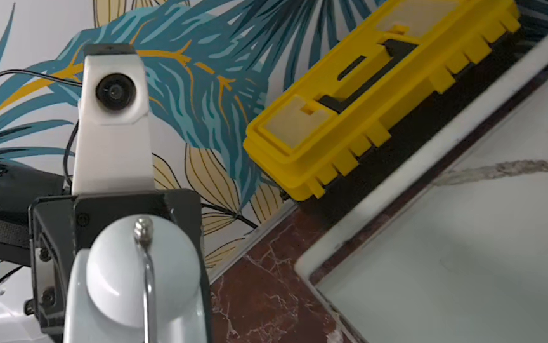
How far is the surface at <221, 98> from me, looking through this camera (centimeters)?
74.7 cm
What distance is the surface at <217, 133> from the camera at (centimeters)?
76.8 cm
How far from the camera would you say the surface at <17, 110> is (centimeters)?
57.4 cm
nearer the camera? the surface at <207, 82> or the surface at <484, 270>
the surface at <484, 270>
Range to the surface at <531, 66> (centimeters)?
27.4 cm
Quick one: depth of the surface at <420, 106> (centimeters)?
65.5 cm
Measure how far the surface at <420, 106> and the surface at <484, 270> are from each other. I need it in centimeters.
44.1 cm
